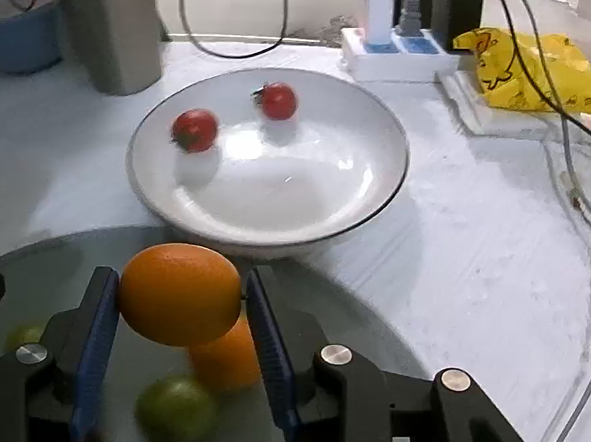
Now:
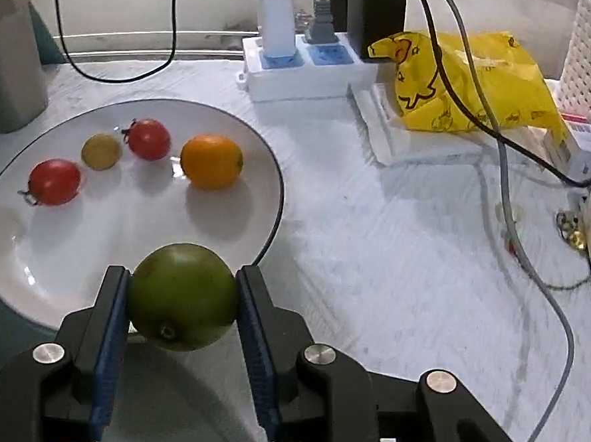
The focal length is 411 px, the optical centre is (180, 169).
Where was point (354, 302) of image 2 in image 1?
[464, 235]
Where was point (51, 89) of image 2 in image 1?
[164, 62]
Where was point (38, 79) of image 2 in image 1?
[157, 49]
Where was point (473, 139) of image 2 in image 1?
[540, 117]
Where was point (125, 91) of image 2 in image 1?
[239, 65]
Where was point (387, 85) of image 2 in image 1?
[469, 73]
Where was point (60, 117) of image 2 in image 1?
[178, 84]
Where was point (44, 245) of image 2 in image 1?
[194, 182]
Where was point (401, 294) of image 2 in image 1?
[498, 231]
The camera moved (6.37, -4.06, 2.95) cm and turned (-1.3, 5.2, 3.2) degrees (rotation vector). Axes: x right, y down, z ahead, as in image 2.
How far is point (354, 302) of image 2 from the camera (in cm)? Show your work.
In image 1: (464, 235)
Lens distortion: too large to triangulate
Depth ~ 18.2 cm
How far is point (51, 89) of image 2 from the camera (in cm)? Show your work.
In image 1: (164, 62)
Lens distortion: too large to triangulate
Depth ~ 38.2 cm
